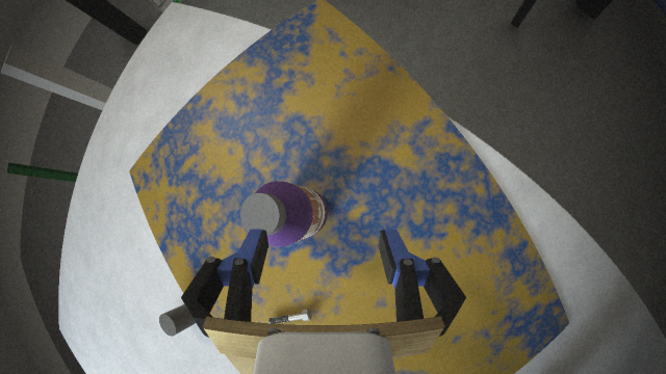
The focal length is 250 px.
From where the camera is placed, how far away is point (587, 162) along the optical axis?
87.5 centimetres

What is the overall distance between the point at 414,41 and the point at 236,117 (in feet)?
3.751

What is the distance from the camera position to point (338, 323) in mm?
260

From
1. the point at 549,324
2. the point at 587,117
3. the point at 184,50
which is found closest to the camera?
the point at 549,324

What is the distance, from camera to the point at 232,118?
0.302 metres

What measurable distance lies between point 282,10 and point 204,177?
54.48 inches

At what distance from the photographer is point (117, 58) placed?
1521 millimetres

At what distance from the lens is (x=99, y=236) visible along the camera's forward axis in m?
0.346

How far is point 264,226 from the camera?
0.546 feet

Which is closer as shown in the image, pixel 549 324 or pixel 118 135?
pixel 549 324

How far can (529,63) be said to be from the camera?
3.181 ft

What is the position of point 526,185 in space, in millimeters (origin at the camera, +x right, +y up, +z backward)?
(225, 2, -238)

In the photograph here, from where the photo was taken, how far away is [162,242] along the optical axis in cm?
30.9

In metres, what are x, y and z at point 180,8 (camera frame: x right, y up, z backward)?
(-0.304, 0.356, -0.356)

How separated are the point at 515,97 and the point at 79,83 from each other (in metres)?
2.210

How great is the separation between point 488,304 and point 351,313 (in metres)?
0.160
